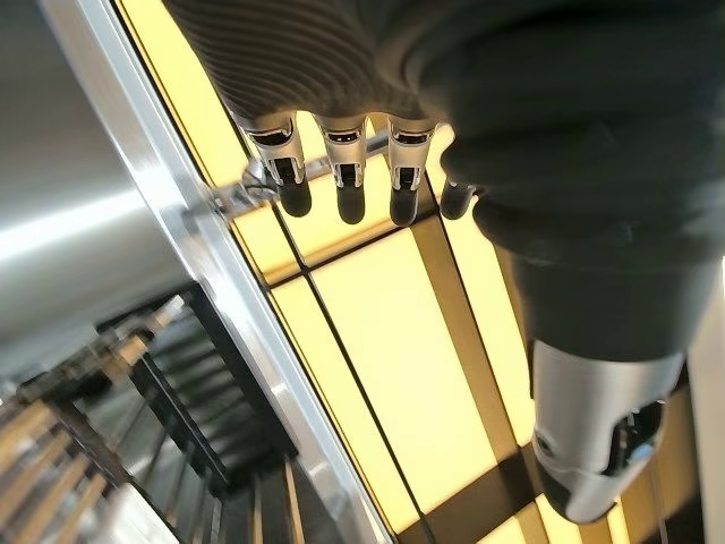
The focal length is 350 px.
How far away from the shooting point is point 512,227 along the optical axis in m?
0.063

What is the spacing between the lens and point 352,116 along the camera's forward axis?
9.1 cm

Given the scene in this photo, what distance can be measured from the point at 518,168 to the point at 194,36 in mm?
66

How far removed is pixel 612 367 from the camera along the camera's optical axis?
63 mm

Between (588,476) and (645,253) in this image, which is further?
(588,476)

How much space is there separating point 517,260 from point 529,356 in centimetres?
2.3

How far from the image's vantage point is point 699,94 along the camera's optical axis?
0.044 metres

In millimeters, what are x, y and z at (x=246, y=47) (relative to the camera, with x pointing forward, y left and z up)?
(68, 24, 47)

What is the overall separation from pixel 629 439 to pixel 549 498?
0.028 m

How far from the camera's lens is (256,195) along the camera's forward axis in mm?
557

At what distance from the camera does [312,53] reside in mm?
67

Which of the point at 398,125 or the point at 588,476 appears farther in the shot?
the point at 398,125

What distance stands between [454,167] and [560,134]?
0.019m

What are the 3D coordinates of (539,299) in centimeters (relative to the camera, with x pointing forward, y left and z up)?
(6.7, -3.2, -0.2)

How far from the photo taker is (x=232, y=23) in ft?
0.209

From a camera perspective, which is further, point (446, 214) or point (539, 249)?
point (446, 214)

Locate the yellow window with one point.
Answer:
[397, 341]

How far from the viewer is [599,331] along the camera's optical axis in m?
0.061
